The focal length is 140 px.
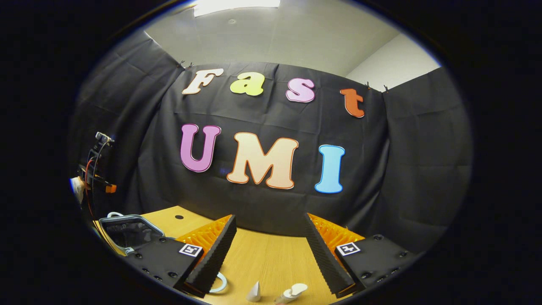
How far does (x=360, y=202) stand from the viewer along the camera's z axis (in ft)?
2.36

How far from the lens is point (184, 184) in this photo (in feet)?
2.36

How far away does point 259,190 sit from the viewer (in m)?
0.72

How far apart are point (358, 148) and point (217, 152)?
898 millimetres

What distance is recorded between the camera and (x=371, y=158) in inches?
29.52

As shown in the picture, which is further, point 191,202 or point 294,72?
point 294,72

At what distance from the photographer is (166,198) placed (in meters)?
0.73

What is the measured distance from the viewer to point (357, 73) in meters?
1.67

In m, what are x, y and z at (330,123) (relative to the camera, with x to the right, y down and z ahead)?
(0.385, -0.247, 0.806)

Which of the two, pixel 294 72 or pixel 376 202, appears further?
pixel 294 72

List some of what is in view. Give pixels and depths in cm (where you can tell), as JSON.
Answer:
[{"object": "pale blue ring", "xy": [218, 284]}, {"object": "table", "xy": [271, 258], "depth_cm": 47.4}, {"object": "tube", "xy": [291, 291]}, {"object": "open suitcase", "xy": [127, 231]}]

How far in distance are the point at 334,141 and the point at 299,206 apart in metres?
0.50

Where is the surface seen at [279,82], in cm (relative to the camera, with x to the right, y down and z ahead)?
(6.2, -62.8, 88.2)

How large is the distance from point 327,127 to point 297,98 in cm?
30.9

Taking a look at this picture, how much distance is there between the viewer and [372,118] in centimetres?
80.8

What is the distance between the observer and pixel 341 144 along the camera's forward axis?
77.7cm

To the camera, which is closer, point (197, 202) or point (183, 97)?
point (197, 202)

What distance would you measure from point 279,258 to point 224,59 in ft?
11.64
